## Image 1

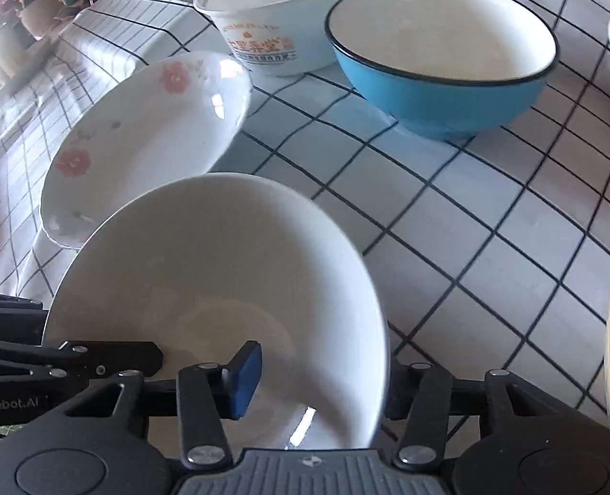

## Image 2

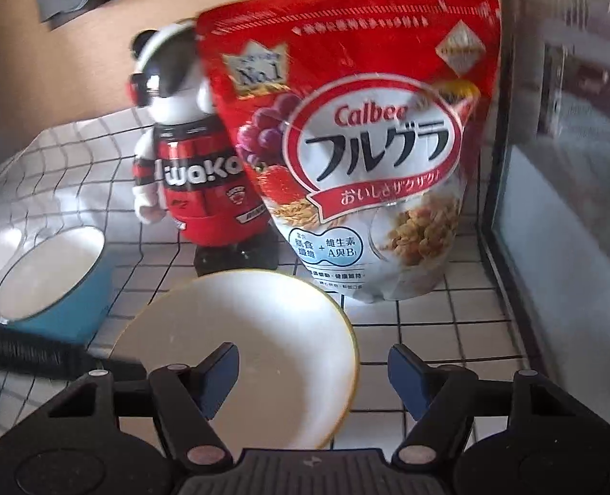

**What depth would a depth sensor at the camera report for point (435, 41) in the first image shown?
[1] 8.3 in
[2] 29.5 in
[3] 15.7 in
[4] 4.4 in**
[1]

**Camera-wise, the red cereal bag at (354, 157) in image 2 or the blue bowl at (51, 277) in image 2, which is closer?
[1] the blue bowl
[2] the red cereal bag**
[2]

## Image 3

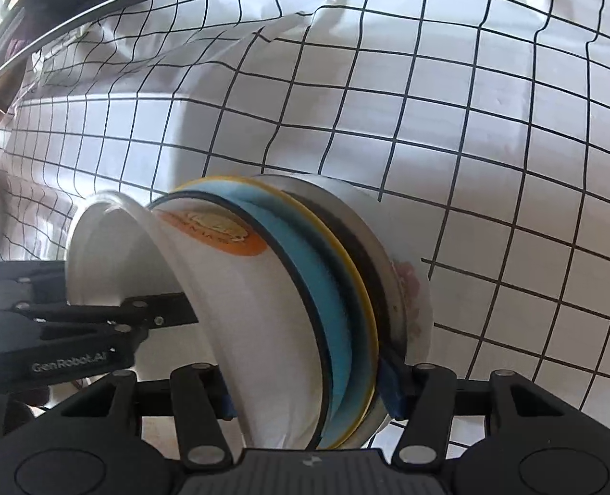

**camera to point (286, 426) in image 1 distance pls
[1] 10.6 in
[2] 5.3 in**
[2]

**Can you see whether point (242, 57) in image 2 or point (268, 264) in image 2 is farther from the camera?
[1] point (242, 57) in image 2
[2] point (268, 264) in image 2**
[2]

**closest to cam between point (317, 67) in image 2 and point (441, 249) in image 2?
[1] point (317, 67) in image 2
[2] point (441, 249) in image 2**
[1]

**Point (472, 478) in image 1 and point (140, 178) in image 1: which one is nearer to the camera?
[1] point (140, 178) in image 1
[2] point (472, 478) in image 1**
[2]

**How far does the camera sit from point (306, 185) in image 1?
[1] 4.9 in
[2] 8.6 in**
[2]

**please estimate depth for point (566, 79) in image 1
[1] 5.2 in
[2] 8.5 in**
[2]

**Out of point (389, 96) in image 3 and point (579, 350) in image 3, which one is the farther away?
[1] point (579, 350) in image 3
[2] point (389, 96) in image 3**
[2]

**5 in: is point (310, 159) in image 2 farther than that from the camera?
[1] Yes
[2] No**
[1]

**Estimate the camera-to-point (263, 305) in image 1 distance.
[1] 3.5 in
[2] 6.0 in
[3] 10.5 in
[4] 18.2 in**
[2]

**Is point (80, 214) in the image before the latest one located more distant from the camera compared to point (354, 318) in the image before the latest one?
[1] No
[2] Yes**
[2]

